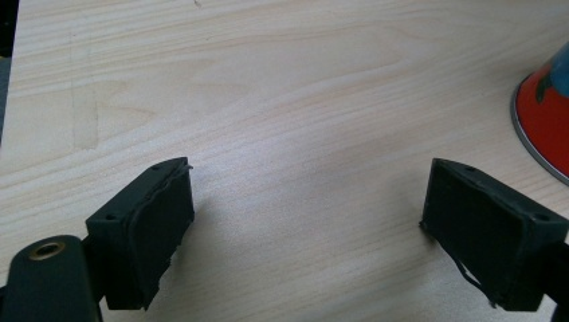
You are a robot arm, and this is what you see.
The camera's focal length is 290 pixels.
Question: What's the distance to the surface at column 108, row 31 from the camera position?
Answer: 14.9 centimetres.

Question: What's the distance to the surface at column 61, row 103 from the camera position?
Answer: 12.6 centimetres.

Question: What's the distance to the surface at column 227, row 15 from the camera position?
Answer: 15.5 centimetres.

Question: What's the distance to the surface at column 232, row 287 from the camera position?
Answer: 9.1 centimetres.

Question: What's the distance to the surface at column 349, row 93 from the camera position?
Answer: 12.9 centimetres.

